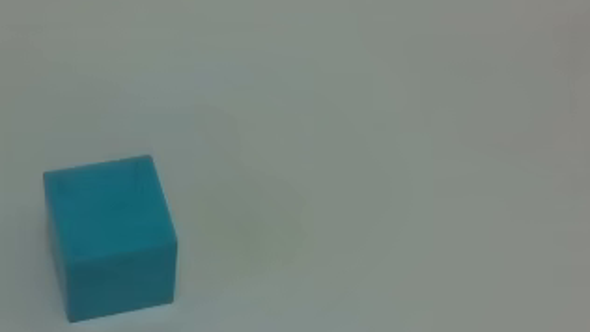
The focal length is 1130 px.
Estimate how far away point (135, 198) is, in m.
0.383
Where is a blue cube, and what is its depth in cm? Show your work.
Location: (111, 235)
Endpoints: (100, 164), (127, 310)
Apparent size = √((127 - 100)² + (310 - 164)²) = 148 px
Actual size ≈ 5.2 cm
Distance from the camera = focal length · actual size / apparent size = 1130 · 5.2 / 148 = 39.7 cm
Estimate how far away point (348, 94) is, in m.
0.471
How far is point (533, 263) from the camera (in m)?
0.422
